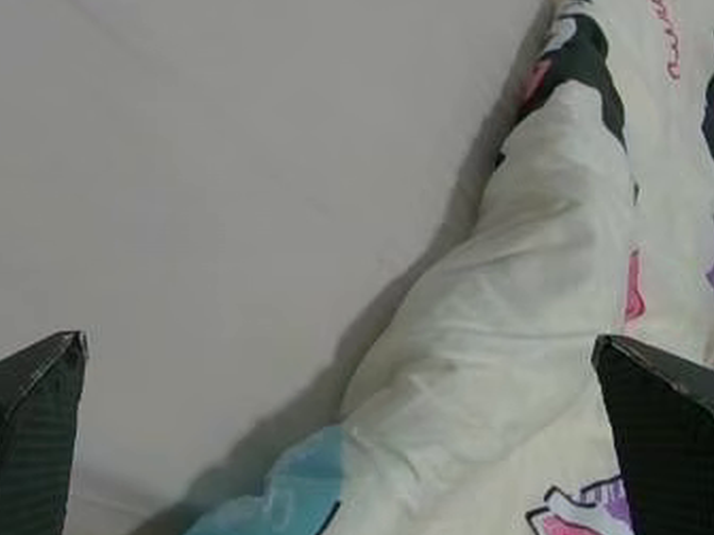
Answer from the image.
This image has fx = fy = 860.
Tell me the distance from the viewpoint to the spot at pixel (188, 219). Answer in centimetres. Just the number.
37.0

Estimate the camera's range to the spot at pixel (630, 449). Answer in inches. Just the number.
4.3

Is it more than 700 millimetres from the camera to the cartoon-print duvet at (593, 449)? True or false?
false

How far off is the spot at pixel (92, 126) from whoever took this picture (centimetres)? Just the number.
34.9

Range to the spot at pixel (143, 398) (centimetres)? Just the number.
33.1

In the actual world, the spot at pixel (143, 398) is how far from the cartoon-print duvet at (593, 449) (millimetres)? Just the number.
262

